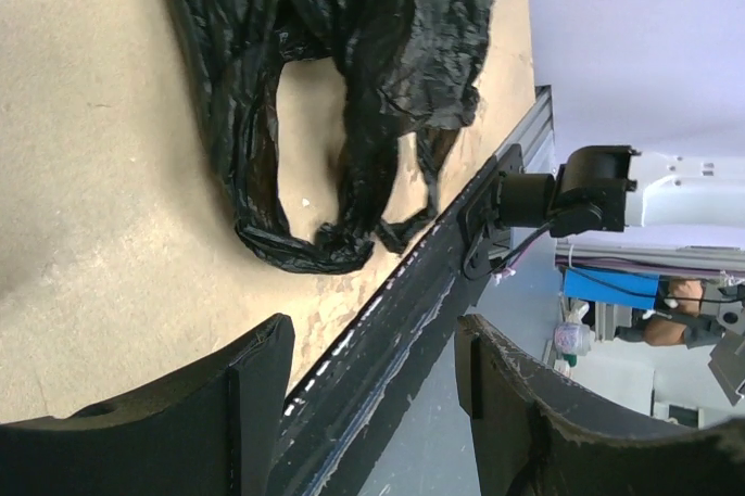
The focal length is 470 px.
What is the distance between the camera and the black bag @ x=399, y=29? approx. 19.4 cm
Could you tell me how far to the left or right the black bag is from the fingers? right: 0.6 cm
